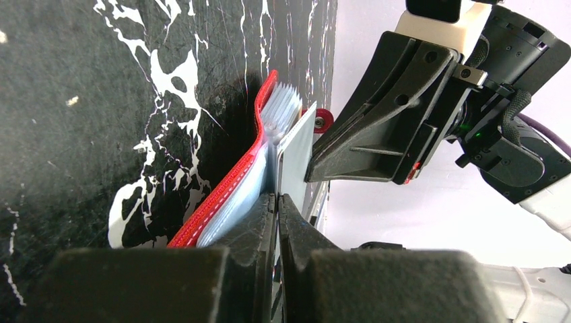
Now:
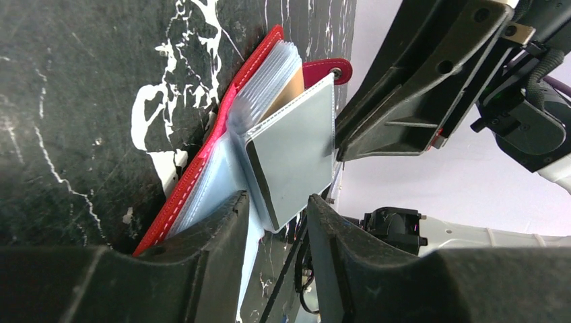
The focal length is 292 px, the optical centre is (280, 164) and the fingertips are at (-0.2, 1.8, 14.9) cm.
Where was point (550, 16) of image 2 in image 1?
[513, 63]
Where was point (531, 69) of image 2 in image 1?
[504, 109]
